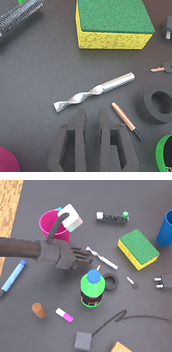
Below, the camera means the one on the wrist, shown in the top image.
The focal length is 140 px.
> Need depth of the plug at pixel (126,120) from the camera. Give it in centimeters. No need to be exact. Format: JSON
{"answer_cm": 17}
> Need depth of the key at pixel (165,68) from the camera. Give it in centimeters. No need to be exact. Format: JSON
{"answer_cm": 23}
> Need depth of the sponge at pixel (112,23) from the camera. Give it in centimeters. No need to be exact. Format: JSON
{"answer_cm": 20}
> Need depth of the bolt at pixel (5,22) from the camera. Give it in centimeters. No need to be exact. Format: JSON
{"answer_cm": 20}
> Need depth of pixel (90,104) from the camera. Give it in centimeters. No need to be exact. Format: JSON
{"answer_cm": 18}
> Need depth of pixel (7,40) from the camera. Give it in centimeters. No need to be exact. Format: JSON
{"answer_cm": 21}
